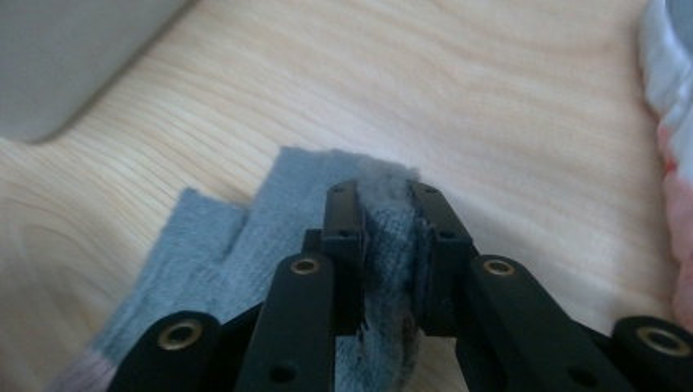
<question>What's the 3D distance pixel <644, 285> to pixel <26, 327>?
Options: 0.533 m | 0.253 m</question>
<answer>0.253 m</answer>
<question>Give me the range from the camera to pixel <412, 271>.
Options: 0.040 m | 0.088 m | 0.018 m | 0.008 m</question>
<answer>0.088 m</answer>
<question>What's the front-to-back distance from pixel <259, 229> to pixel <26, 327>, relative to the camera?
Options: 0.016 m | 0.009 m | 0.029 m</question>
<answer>0.029 m</answer>
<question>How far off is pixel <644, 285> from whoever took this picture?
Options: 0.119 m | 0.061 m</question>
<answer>0.119 m</answer>
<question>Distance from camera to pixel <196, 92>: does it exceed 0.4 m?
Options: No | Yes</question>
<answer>No</answer>
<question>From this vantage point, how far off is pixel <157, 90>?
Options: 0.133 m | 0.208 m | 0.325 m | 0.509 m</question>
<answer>0.208 m</answer>
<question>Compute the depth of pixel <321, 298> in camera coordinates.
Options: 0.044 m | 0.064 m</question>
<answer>0.064 m</answer>
